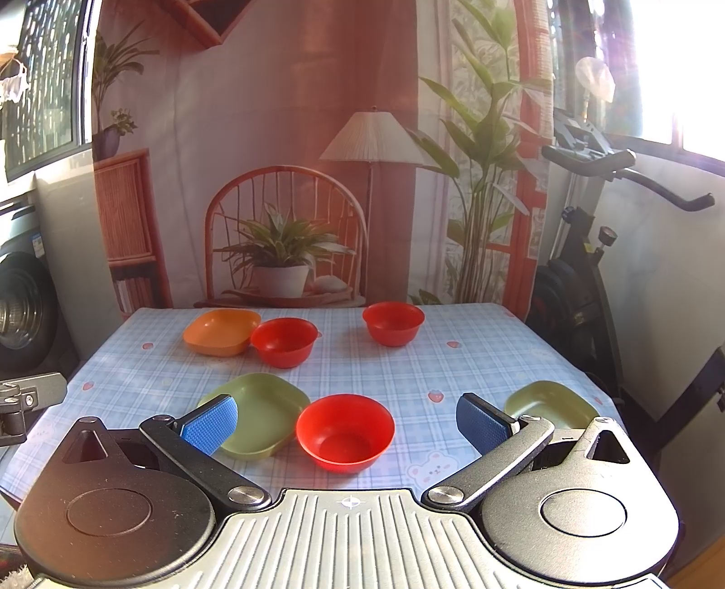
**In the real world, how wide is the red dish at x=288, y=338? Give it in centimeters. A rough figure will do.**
It's about 11 cm across.

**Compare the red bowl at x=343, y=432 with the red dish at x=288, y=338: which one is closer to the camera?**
That would be the red bowl.

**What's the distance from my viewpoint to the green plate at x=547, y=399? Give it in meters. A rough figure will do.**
Approximately 0.45 m.

